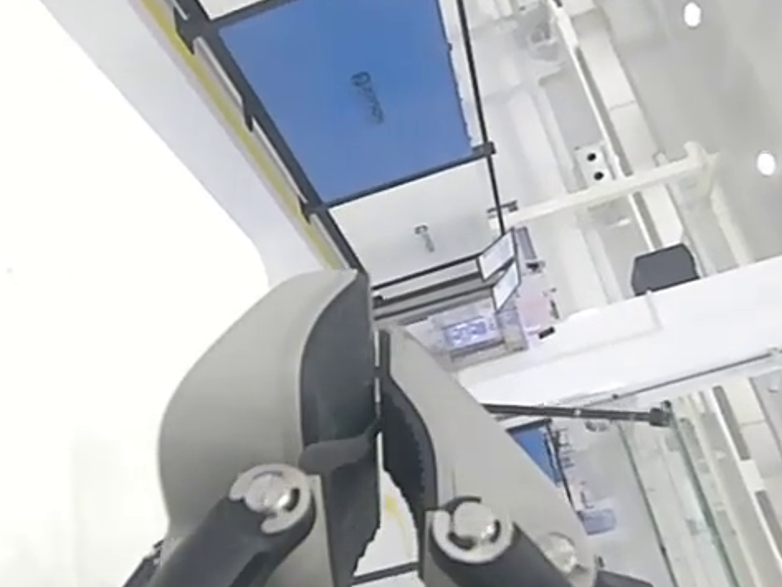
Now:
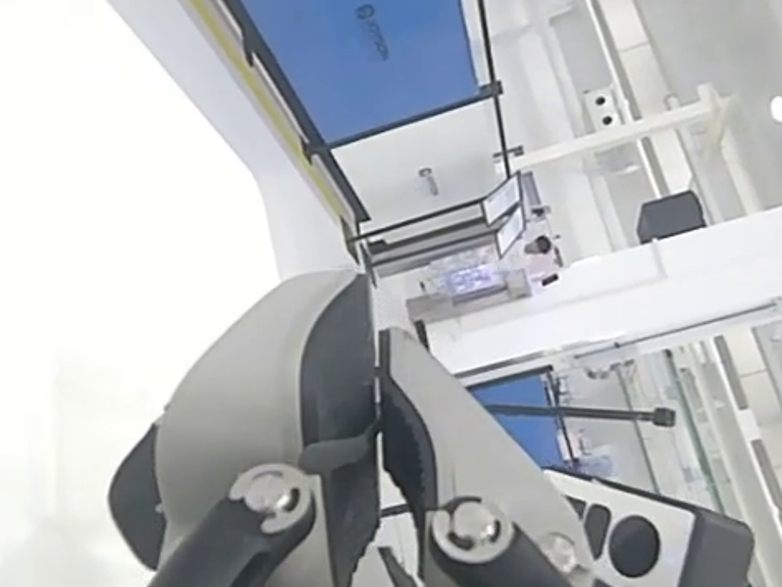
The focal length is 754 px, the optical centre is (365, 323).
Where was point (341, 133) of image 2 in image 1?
[338, 193]
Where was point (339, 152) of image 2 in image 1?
[337, 212]
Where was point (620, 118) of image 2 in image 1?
[611, 174]
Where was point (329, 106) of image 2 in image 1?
[327, 167]
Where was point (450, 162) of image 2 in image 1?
[445, 220]
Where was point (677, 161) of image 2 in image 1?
[668, 215]
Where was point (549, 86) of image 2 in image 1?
[541, 144]
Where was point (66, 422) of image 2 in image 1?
[76, 478]
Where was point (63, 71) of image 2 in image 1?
[76, 152]
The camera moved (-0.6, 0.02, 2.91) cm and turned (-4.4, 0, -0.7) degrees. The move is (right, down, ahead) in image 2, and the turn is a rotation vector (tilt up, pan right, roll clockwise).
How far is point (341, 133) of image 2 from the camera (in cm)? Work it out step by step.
In image 1: (338, 193)
Lens distortion: small
Corrected for the turn = (338, 193) rotated by (4.4, 0, 0.7) degrees = (340, 132)
Parallax in x = 340 − 341 = -1 px, too small to triangulate
Depth by eye ≈ 341.0 cm
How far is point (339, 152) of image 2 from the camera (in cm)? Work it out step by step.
In image 1: (337, 212)
Lens distortion: small
Corrected for the turn = (337, 212) rotated by (4.4, 0, 0.7) degrees = (338, 152)
Parallax in x = 338 − 339 = -1 px, too small to triangulate
Depth by eye ≈ 362.7 cm
